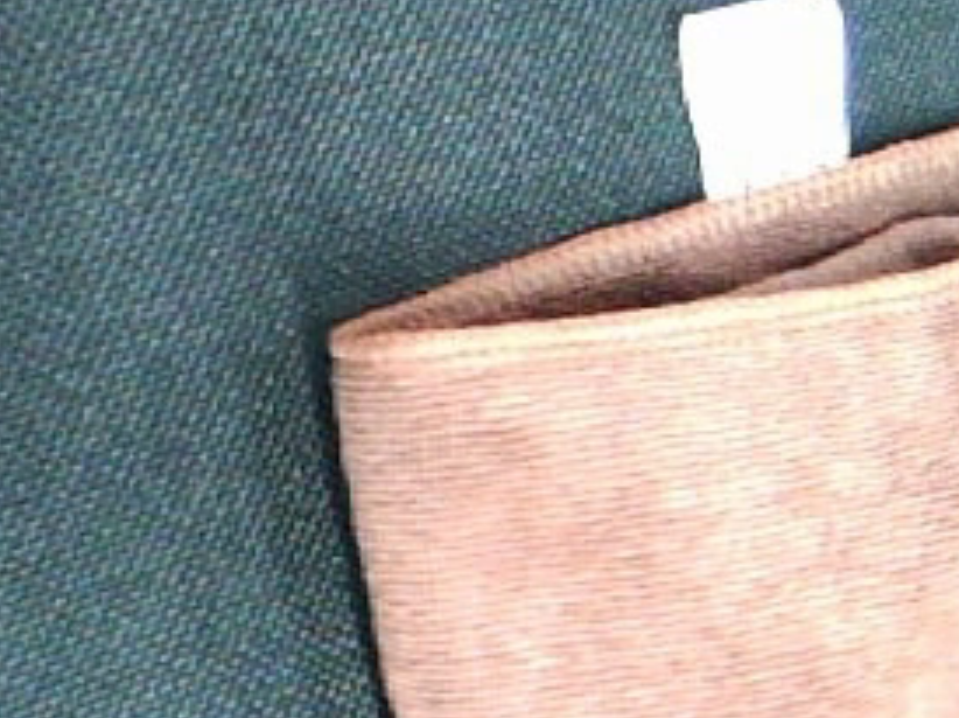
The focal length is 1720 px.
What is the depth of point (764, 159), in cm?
26.3
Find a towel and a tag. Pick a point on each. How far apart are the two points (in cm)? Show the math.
Towel: pixel (887, 716), depth ≈ 25.6 cm
Tag: pixel (761, 89), depth ≈ 26.2 cm
Gap in the image plane ≈ 9.5 cm
Depth gap = 26.2 − 25.6 = 0.6 cm
Total distance = √(gap in the image plane² + depth gap²) = √(9.5² + 0.6²) = 9.5 cm
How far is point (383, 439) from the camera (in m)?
0.23
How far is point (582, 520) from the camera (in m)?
0.24
